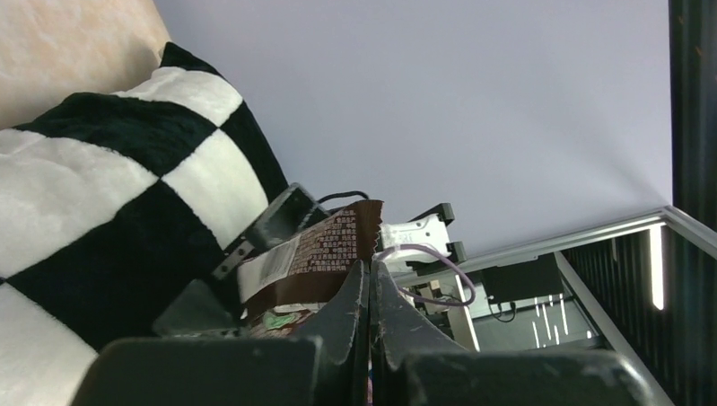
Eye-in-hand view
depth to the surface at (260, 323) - 17.3 cm
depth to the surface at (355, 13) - 78.8 cm
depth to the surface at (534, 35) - 78.0 cm
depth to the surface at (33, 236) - 26.7 cm
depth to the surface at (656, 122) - 83.4 cm
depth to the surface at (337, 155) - 91.4 cm
